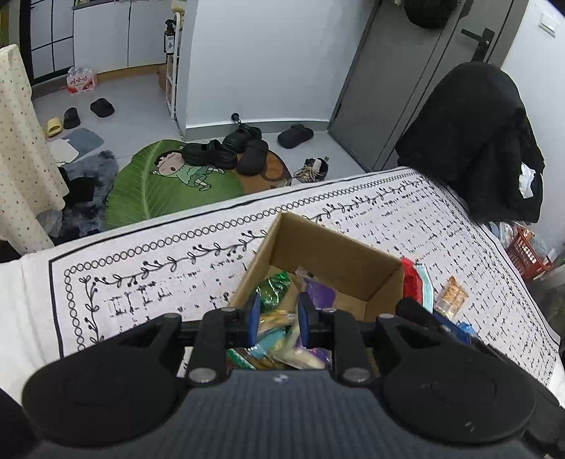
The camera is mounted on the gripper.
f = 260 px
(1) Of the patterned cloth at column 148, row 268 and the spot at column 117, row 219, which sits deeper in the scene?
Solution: The spot at column 117, row 219
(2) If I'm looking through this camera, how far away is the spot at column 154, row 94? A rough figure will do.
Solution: 60 inches
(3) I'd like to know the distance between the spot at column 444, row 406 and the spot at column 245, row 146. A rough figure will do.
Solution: 51 inches
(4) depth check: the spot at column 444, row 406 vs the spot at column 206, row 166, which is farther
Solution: The spot at column 206, row 166
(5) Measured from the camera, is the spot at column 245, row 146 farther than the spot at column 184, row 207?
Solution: Yes
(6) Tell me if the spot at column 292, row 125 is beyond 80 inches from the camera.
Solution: No
